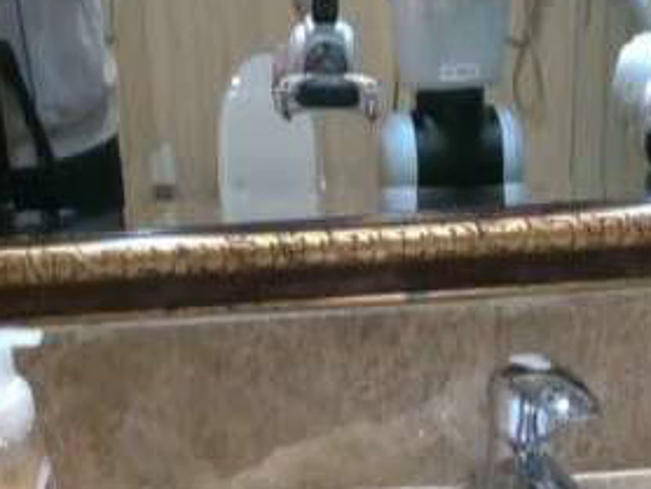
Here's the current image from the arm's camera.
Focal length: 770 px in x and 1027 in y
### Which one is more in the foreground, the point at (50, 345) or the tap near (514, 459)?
The tap near (514, 459).

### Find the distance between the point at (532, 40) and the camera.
About 248.8 cm.

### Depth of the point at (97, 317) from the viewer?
About 54.7 cm.

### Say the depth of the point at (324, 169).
About 226.3 cm.

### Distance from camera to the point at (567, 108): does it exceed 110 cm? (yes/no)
Yes.

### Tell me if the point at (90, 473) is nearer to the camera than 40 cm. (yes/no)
No.

